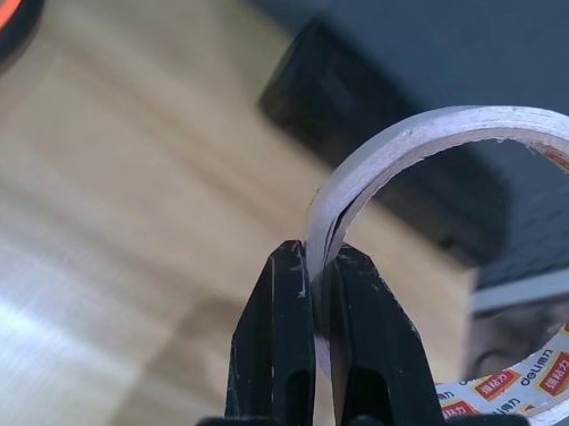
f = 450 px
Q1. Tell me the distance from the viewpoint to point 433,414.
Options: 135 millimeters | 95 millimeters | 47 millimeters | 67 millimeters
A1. 67 millimeters

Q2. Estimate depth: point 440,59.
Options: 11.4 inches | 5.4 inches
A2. 11.4 inches

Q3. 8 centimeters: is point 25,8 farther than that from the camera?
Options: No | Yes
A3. Yes

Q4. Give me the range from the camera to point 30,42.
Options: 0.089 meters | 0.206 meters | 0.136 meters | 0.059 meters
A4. 0.206 meters

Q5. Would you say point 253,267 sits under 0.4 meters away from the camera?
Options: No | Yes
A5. Yes

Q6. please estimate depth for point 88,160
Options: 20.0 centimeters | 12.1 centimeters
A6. 20.0 centimeters

